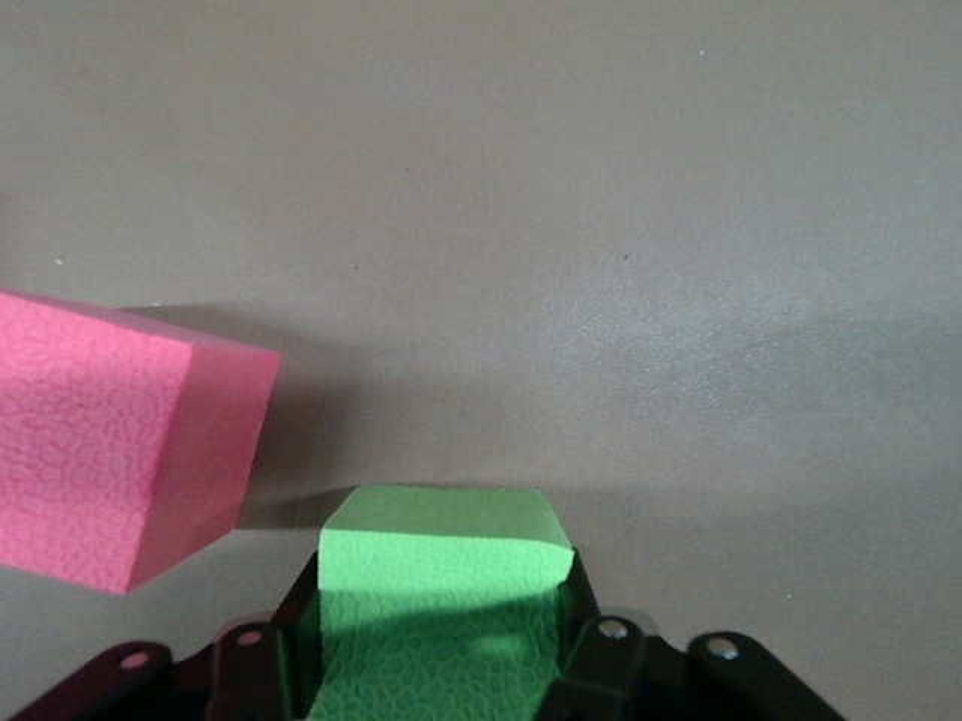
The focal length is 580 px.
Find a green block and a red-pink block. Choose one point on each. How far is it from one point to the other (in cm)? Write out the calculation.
Green block: at (442, 579), depth: about 13.4 cm
Red-pink block: at (131, 413), depth: about 13.2 cm
Difference across the image: about 8.1 cm
Depth difference = 13.4 - 13.2 = 0.2 cm
Straight-line distance = sqrt(difference across the image^2 + depth difference^2) = sqrt(8.1^2 + 0.2^2) = 8.1 cm
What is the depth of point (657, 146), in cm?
19.6
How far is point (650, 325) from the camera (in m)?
0.193
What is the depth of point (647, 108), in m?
0.196
